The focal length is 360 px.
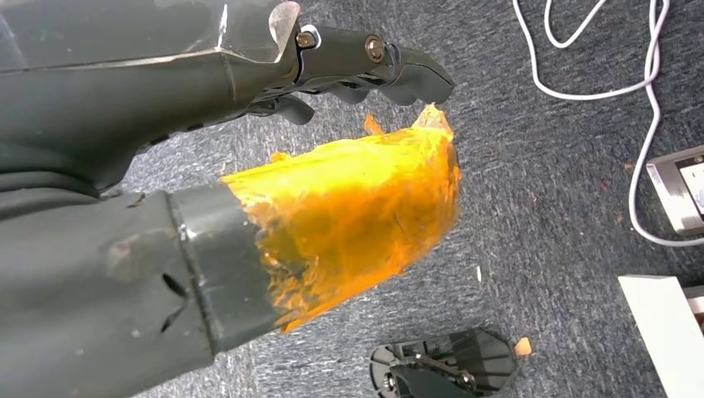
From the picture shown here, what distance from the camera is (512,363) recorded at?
1.903 ft

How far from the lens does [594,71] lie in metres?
0.598

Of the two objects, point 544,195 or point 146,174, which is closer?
point 544,195

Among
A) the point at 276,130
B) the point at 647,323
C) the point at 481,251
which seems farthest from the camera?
the point at 276,130

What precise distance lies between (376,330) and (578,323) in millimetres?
346

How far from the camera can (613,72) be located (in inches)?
23.08

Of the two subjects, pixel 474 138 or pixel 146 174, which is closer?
pixel 474 138

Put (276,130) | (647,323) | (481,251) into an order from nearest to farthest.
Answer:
1. (647,323)
2. (481,251)
3. (276,130)

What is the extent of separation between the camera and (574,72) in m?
0.610

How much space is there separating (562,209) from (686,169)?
0.173 meters

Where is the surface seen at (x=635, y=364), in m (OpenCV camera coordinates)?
(0.417, 0.248, 0.522)

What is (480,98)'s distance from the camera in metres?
0.674

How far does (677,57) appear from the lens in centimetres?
55.6

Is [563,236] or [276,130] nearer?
[563,236]

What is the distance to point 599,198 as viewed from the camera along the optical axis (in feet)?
1.866

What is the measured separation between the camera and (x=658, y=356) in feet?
1.627

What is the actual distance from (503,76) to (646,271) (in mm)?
393

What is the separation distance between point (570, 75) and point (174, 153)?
3.244 ft

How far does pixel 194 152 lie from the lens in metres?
1.001

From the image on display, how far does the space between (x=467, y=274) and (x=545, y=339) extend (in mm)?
156

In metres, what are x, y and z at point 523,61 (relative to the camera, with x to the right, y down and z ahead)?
(0.311, -0.246, 0.648)

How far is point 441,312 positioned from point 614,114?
1.448 feet

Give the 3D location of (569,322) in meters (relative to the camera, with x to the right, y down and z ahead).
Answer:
(0.343, 0.200, 0.563)
